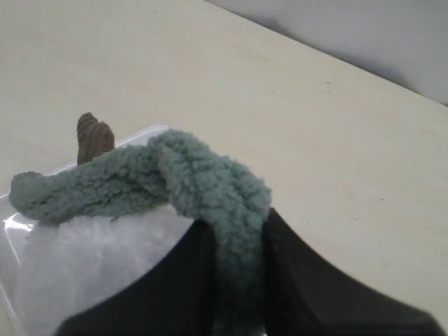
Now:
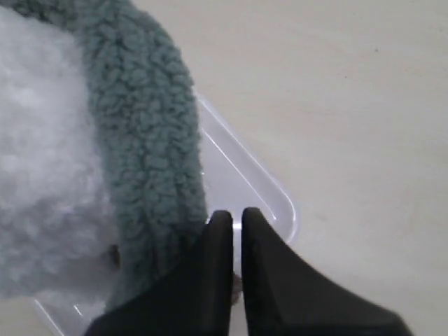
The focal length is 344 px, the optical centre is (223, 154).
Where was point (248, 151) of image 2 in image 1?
hidden
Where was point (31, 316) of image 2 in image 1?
out of view
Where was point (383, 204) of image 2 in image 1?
out of view
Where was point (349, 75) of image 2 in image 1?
[359, 216]
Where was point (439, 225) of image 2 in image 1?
out of view
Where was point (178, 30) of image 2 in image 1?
[222, 152]
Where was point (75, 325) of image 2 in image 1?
out of view
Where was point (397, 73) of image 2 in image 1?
[397, 220]
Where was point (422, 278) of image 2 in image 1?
out of view
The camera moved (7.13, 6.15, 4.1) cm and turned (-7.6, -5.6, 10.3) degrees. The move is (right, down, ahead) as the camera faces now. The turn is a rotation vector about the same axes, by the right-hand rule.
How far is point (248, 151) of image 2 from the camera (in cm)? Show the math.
Match in image 1: hidden, so can't triangulate
Depth by eye: about 29.5 cm
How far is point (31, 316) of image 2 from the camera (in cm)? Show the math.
Match in image 1: out of view, so can't triangulate
Depth by eye: about 24.9 cm
